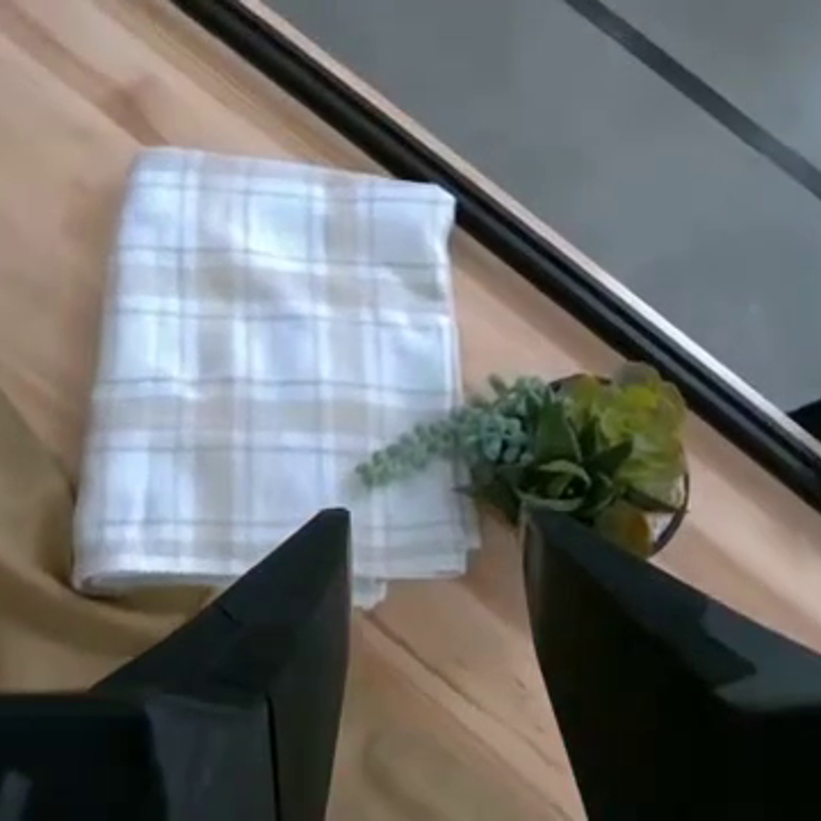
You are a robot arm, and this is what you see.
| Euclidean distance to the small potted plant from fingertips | 25.5 centimetres |
